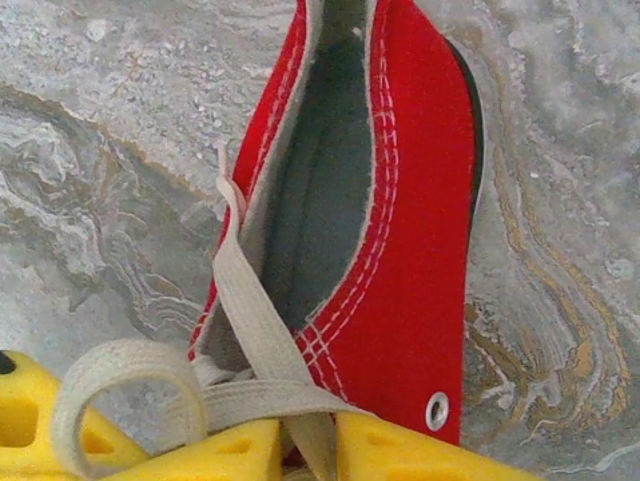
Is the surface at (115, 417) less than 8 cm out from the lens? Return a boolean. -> False
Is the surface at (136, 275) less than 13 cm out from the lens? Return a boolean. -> False
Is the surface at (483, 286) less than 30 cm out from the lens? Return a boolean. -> True
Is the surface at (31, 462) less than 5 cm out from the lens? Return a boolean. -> False
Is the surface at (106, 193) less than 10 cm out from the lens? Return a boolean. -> False
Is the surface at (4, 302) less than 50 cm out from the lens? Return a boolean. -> True
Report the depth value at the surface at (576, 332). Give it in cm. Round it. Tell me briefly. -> 14 cm from the camera.
